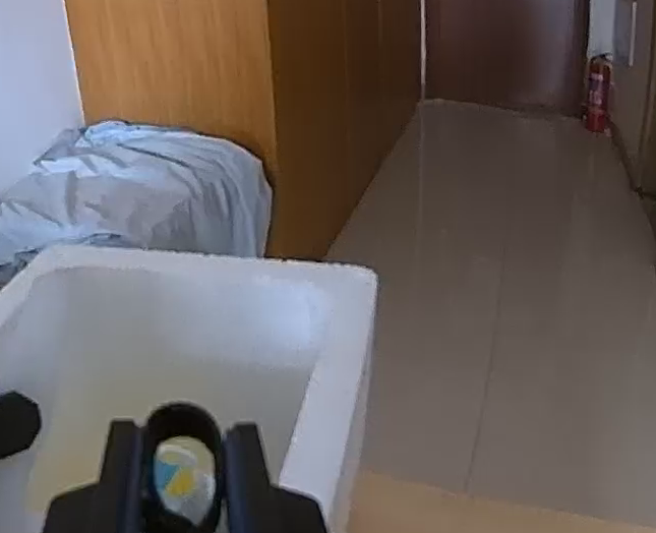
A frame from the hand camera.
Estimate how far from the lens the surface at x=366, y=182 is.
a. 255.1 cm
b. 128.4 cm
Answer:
a
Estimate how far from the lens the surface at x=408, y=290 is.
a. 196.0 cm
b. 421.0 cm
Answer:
a
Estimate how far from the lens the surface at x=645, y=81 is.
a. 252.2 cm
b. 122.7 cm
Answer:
a
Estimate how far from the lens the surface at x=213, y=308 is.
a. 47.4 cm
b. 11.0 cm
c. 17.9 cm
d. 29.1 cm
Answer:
d
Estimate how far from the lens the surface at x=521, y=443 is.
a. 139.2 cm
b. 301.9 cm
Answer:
a
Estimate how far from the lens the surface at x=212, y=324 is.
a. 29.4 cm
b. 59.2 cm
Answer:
a
